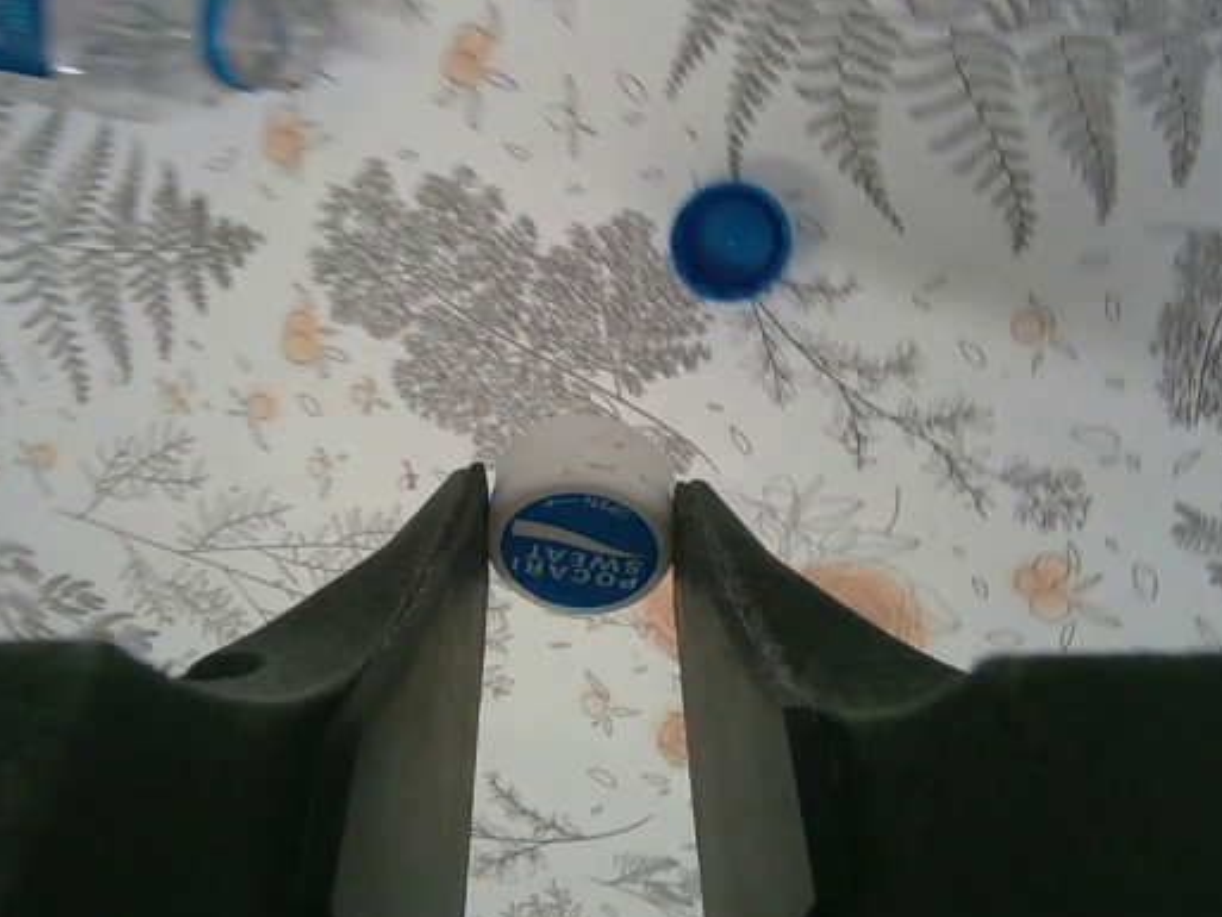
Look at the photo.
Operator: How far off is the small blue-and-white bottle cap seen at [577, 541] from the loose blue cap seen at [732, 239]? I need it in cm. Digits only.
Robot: 12.8
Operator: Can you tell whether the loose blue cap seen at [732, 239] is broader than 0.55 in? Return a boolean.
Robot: True
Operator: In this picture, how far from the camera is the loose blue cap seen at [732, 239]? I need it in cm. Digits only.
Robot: 24.4
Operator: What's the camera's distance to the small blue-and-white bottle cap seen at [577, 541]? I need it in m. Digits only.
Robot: 0.138
